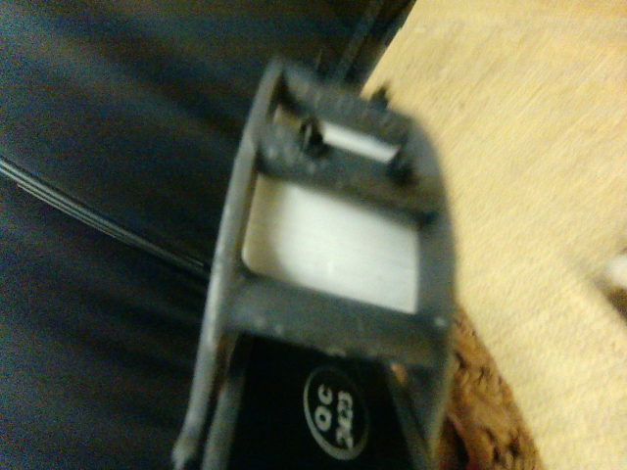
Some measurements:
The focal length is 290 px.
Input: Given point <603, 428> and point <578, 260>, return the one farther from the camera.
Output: Of point <603, 428> and point <578, 260>, the one with the larger depth is point <578, 260>.
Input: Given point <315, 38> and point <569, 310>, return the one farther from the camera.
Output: Of point <315, 38> and point <569, 310>, the one with the larger depth is point <315, 38>.
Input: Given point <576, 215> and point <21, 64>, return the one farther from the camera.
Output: Of point <576, 215> and point <21, 64>, the one with the larger depth is point <21, 64>.
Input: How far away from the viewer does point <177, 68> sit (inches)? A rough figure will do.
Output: In camera coordinates, point <177, 68> has a depth of 16 inches.
